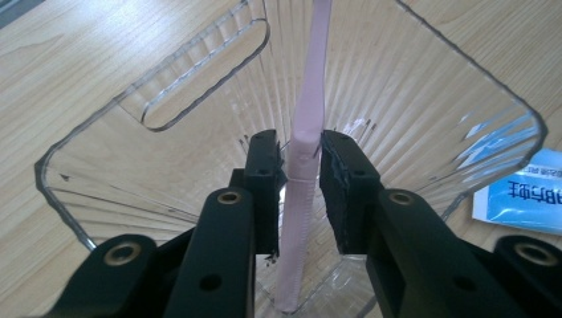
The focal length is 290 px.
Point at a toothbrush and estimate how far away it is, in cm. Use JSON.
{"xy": [302, 157], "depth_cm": 9.8}
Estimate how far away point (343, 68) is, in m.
0.211
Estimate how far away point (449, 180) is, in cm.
18.0
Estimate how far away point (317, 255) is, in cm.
16.9
